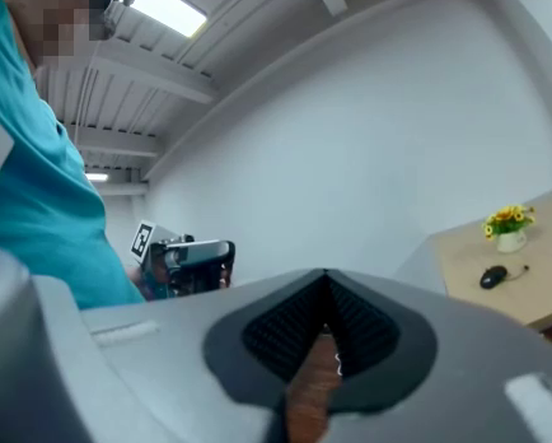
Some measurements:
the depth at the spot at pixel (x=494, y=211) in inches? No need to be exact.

29 inches

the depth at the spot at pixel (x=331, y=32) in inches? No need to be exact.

43 inches

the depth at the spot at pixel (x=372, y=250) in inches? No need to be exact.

52 inches

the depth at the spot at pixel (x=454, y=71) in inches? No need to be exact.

26 inches

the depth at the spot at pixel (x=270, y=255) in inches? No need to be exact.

76 inches

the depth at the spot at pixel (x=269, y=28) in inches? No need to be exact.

54 inches

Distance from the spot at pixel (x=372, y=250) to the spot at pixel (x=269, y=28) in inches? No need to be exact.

91 inches

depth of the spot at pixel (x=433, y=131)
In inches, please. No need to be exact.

35 inches

